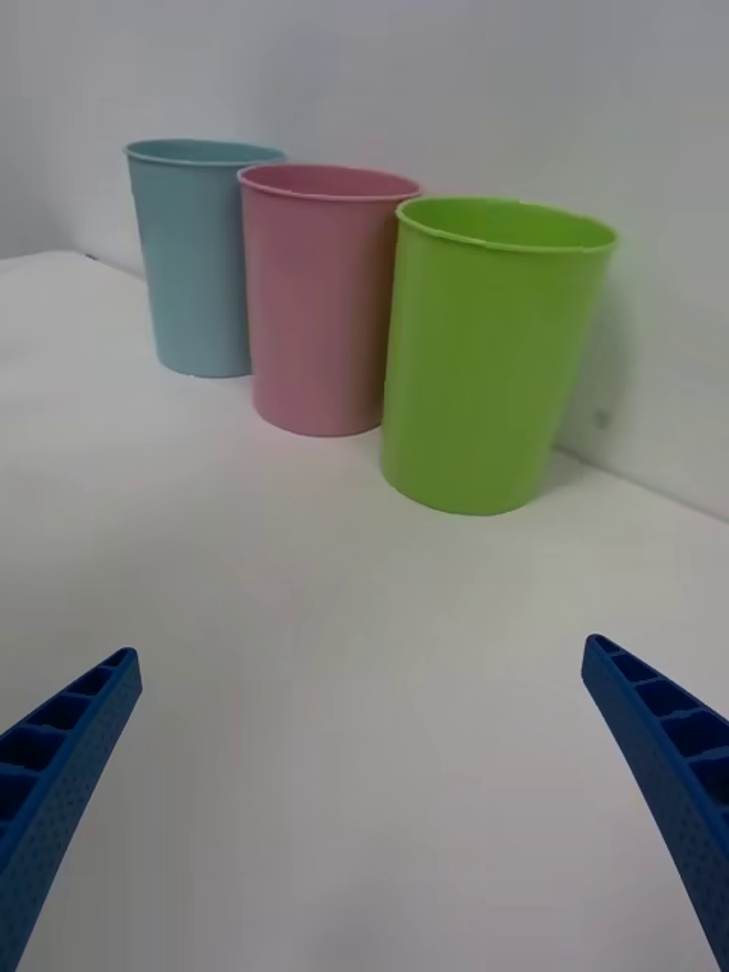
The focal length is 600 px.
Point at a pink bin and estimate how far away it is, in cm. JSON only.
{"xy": [318, 261], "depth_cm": 49.6}
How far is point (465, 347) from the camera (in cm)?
43.3
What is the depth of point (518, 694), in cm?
37.1
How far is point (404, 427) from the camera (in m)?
0.502
